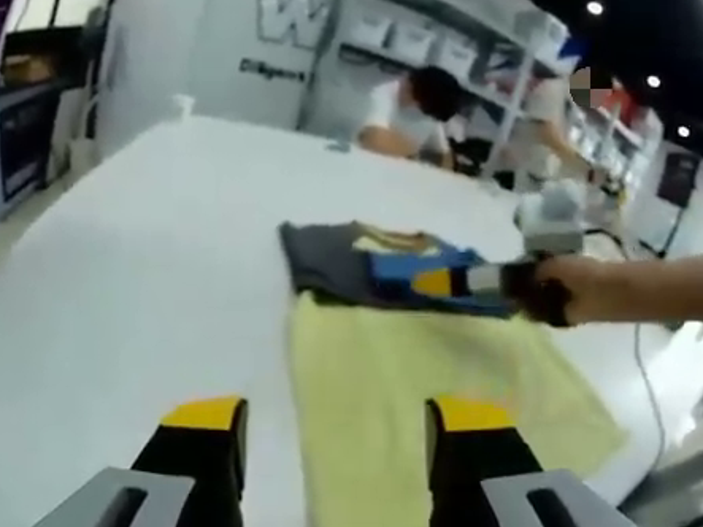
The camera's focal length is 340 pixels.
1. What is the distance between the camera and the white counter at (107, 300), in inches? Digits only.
9.5
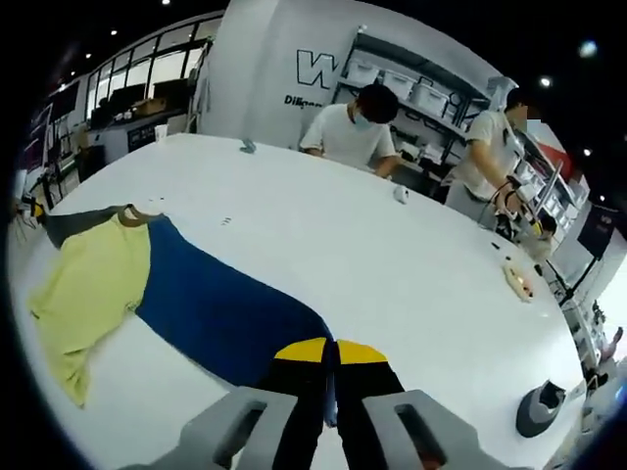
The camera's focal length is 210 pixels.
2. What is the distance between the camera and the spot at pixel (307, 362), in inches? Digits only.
3.2
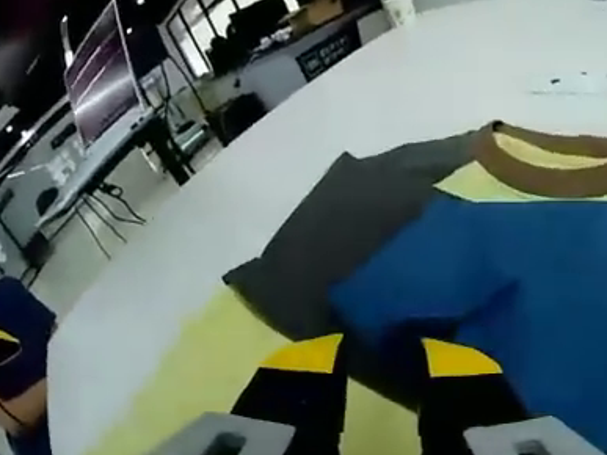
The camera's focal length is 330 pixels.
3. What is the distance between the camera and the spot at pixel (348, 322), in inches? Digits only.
6.4
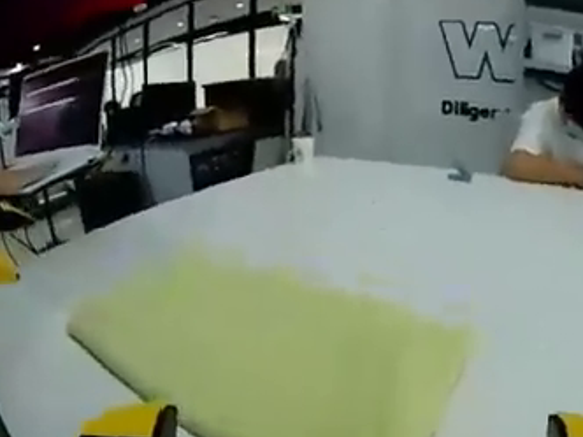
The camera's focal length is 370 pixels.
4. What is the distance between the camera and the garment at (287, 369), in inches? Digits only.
11.3
